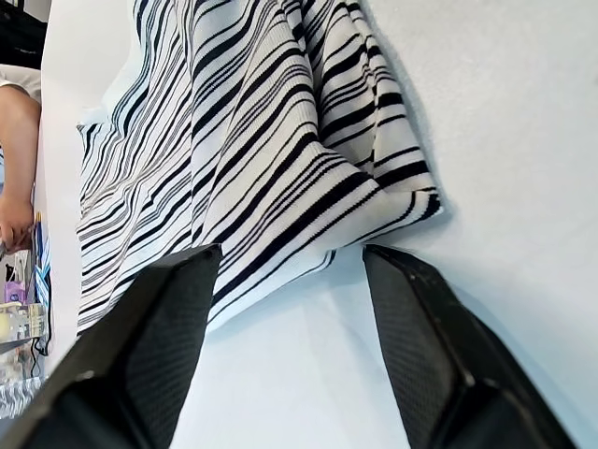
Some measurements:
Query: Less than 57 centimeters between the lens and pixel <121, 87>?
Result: yep
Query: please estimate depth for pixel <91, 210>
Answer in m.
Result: 0.332 meters
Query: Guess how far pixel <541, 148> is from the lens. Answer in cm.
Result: 7.9 centimeters
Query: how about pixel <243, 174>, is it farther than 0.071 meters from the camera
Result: yep
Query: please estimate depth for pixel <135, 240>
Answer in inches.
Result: 9.8 inches
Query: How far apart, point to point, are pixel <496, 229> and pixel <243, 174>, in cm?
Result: 10.3 centimeters
